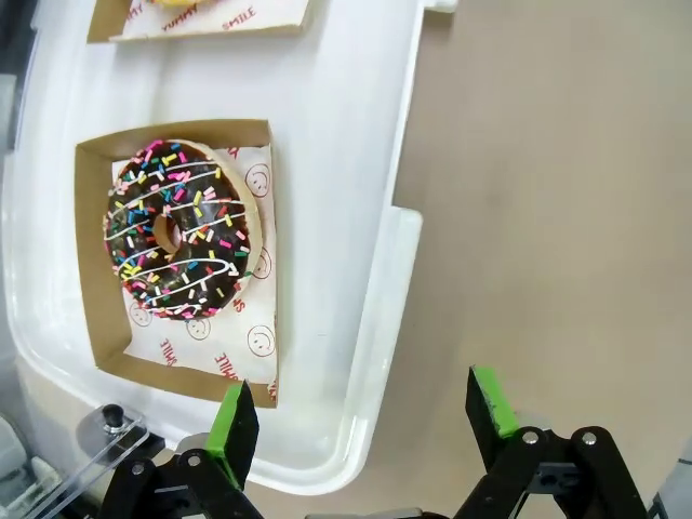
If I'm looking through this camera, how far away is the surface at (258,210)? 201 millimetres.
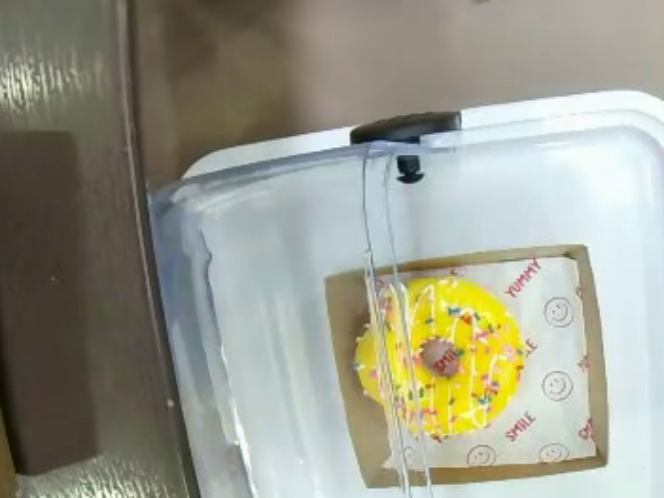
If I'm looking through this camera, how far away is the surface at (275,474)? 441 millimetres.
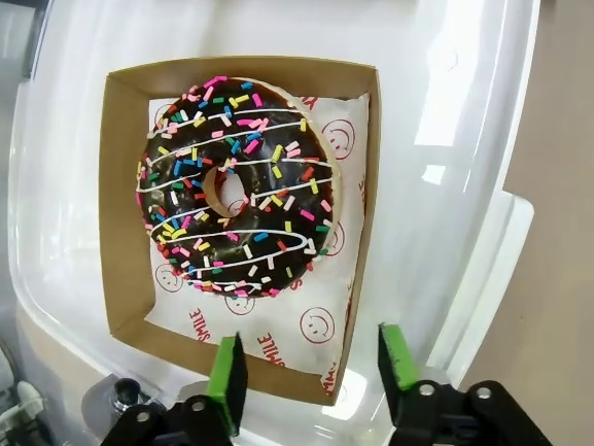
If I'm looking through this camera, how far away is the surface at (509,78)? 126 millimetres.
